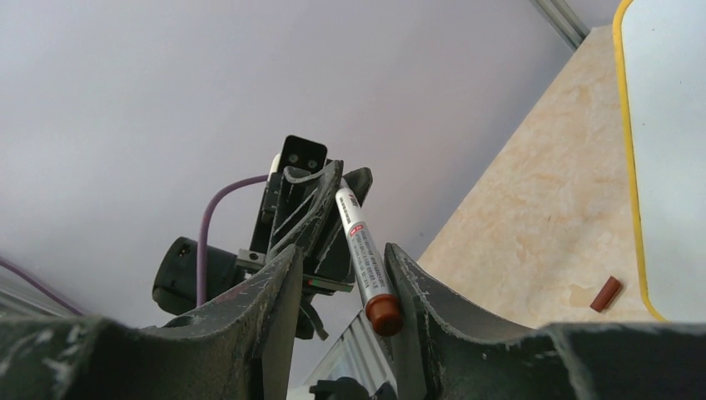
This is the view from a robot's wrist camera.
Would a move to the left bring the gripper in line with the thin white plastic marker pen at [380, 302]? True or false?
False
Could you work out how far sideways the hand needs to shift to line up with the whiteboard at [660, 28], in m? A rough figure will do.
That's 0.21m right.
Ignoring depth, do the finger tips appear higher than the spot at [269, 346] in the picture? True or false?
True.
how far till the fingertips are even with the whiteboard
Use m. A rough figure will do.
Roughly 0.16m.
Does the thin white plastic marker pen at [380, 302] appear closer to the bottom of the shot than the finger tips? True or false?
True.
